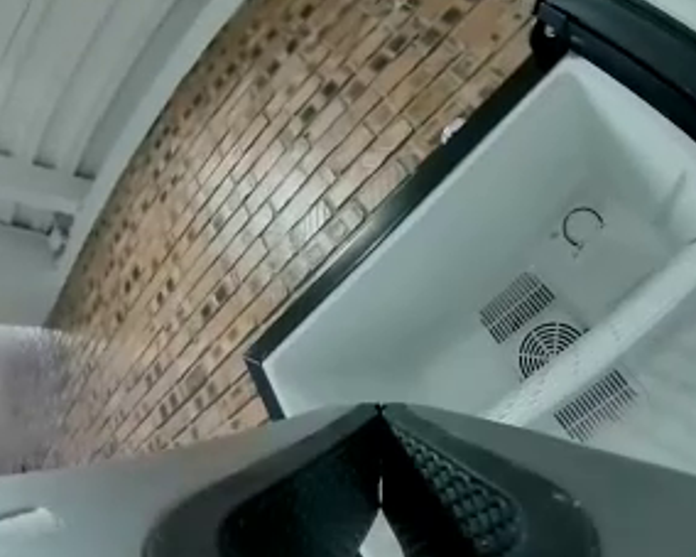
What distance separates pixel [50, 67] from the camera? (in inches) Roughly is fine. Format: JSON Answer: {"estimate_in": 49}
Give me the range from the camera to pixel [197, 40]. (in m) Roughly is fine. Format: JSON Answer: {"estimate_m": 1.20}
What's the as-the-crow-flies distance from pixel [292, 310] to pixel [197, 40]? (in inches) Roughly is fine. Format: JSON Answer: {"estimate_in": 54}
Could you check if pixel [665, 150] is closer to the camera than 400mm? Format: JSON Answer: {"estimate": true}
